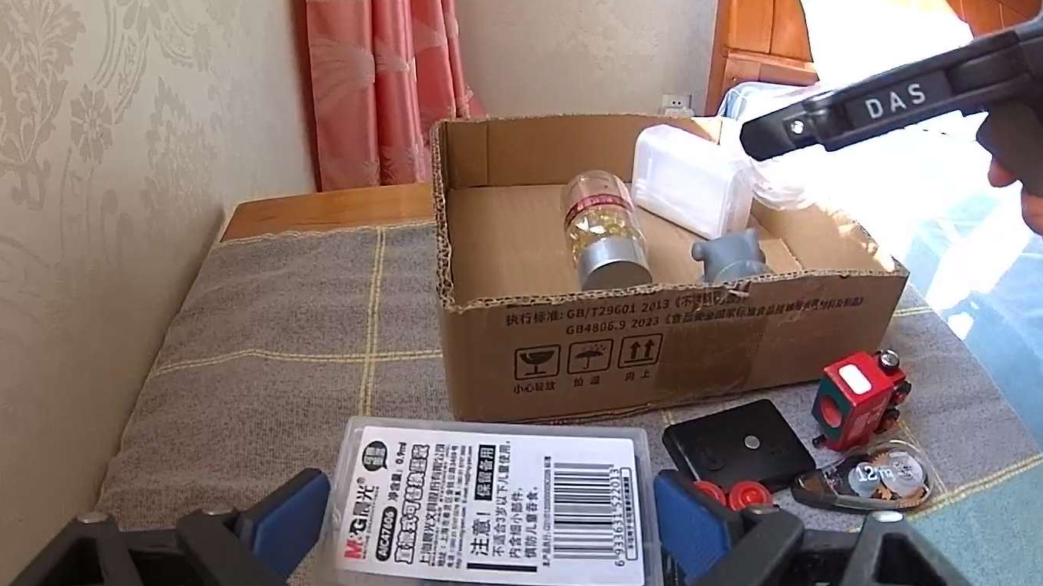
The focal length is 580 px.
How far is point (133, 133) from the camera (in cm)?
30.2
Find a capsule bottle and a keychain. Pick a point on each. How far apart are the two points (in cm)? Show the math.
Capsule bottle: at (603, 233), depth: about 30.7 cm
Keychain: at (869, 483), depth: about 23.3 cm
Difference in the image plane: about 18.0 cm
Depth difference = 30.7 - 23.3 = 7.4 cm
Straight-line distance = sqrt(difference in the image plane^2 + depth difference^2) = sqrt(18.0^2 + 7.4^2) = 19.5 cm
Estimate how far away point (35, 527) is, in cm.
18.6
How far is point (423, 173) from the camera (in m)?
0.96
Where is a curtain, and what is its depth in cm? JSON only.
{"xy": [383, 17], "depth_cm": 74.3}
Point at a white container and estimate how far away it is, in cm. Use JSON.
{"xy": [688, 186], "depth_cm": 37.9}
